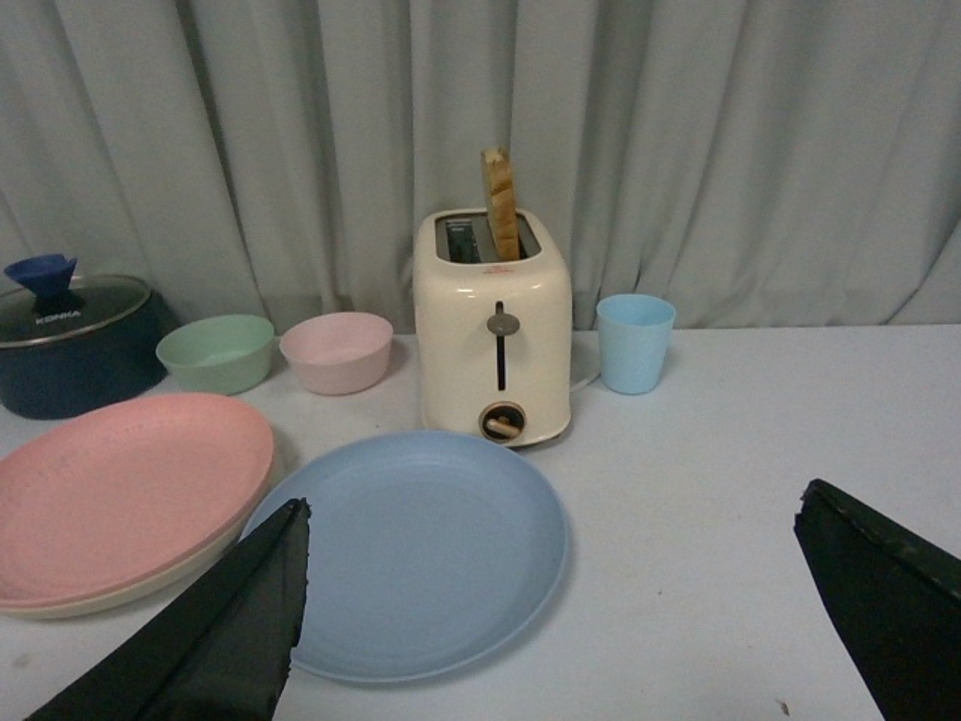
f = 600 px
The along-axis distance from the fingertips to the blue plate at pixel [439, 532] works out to 25 centimetres.
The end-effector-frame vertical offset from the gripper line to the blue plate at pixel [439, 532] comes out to 26 centimetres down.
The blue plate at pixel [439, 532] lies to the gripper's left.
